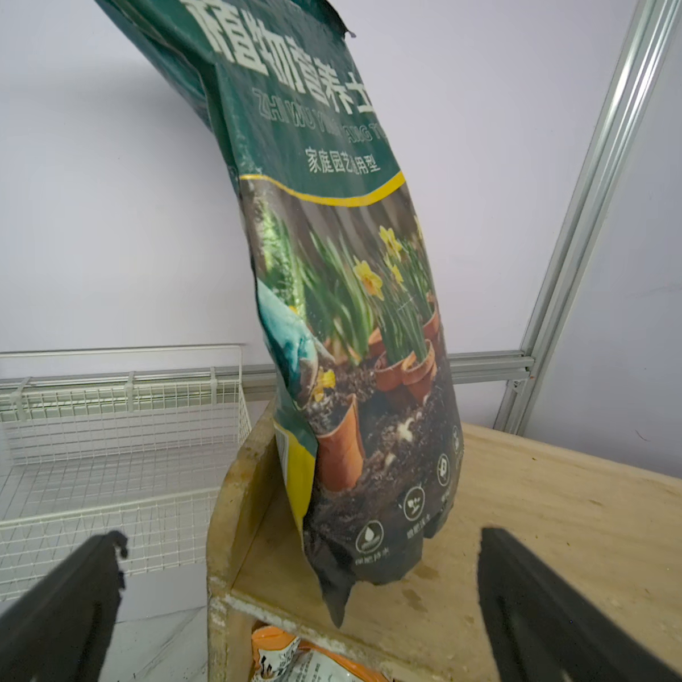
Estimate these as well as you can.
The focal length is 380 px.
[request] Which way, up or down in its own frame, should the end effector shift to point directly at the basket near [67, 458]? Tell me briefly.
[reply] It's down.
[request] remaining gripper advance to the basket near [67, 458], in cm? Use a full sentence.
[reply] To be level with the basket near [67, 458], the gripper must still advance 27.4 centimetres.
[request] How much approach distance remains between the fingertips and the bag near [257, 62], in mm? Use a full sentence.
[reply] To be level with the bag near [257, 62], the gripper must still advance 126 millimetres.
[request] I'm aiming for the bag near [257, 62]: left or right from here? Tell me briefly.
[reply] Measured against the claw, the bag near [257, 62] lies left.
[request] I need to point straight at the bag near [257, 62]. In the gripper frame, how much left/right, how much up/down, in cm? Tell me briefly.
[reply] Shift 1.7 centimetres left and 11.1 centimetres up.
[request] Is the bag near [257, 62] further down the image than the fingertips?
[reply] No.
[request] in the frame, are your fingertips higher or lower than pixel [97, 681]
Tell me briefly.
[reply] The fingertips are higher in the frame.
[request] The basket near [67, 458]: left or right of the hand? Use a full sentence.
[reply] Relative to the gripper, the basket near [67, 458] is on the left.
